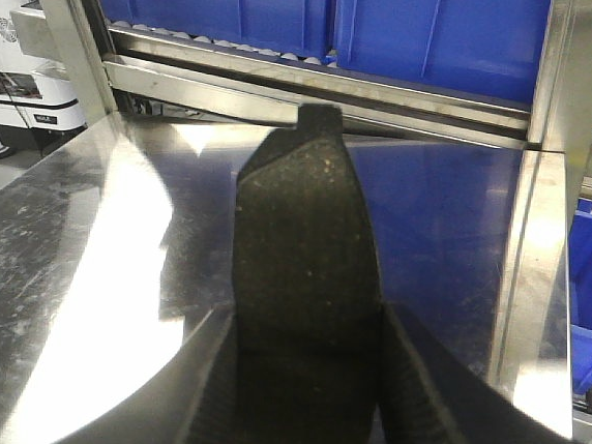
Input: Checking: how far is pixel x=524, y=295 from my camera right now?
(a) 23 centimeters
(b) 13 centimeters
(c) 70 centimeters
(d) 40 centimeters
Output: d
Input: By what amount is pixel x=187, y=15 deeper than pixel x=435, y=313?
(a) 38 centimeters
(b) 68 centimeters
Output: a
Input: how far between pixel x=591, y=243 and pixel x=165, y=23
(a) 161 centimeters
(b) 96 centimeters
Output: b
